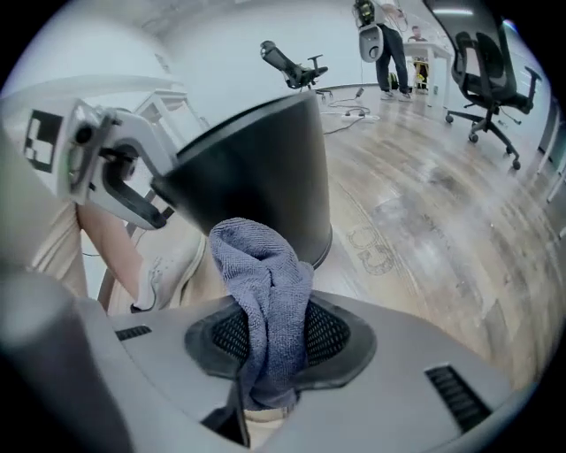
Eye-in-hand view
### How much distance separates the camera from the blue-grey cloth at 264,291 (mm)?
77 mm.

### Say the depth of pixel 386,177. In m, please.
0.334 m.

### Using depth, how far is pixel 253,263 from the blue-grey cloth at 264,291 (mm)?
19 mm.

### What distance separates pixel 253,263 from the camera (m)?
0.085 m.

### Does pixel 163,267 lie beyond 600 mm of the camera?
No.

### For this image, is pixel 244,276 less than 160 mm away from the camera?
Yes.

